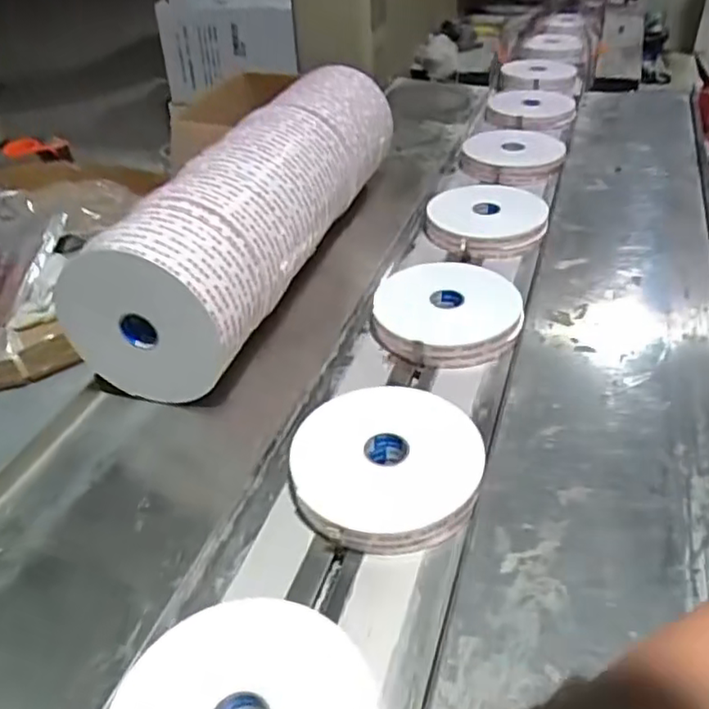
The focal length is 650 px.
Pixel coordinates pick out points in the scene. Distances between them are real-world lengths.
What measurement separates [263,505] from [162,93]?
8.108 ft

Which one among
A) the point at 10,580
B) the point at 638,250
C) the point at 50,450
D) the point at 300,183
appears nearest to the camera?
the point at 10,580

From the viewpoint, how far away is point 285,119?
784 mm

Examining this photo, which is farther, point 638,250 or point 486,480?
point 638,250

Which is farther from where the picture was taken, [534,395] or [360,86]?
[360,86]

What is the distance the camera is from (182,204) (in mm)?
619

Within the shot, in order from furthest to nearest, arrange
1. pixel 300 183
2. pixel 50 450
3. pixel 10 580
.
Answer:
pixel 300 183, pixel 50 450, pixel 10 580

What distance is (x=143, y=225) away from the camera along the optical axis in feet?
1.929

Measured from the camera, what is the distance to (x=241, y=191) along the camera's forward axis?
2.172 feet

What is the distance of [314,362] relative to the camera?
2.526 ft

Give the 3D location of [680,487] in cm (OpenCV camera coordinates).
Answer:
(28.0, 11.4, 55.8)

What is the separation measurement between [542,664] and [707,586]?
149mm

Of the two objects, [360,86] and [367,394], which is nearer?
[367,394]

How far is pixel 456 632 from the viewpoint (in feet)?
1.502

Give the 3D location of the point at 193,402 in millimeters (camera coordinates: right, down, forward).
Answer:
(-162, 48, 656)

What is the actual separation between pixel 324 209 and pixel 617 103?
83.4 centimetres

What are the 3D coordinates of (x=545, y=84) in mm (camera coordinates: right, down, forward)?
(395, -557, 1343)

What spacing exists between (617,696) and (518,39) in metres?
1.726

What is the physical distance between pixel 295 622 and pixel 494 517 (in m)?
0.180

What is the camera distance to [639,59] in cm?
194.8

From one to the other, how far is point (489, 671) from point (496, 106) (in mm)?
1113

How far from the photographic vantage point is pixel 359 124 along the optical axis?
85.3 centimetres

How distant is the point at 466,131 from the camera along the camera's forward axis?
122.4 centimetres
